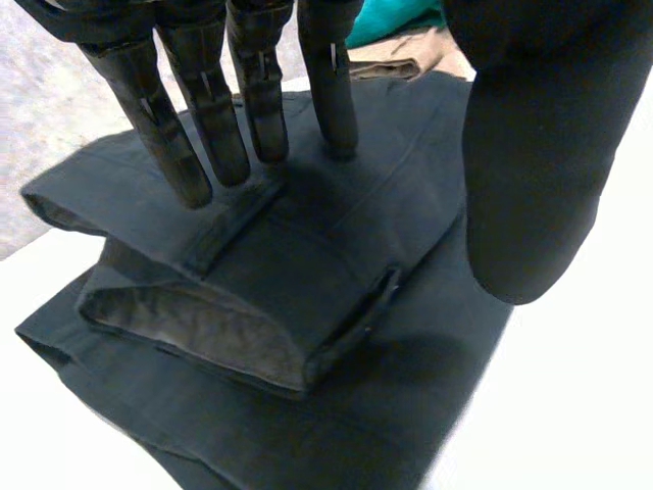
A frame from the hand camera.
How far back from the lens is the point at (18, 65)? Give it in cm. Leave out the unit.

52.7

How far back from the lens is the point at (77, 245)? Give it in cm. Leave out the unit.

51.2

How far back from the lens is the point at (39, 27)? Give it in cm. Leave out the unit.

53.8

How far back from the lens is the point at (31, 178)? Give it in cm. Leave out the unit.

55.1

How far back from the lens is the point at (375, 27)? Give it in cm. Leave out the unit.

49.3

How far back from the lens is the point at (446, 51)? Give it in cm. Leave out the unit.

47.4

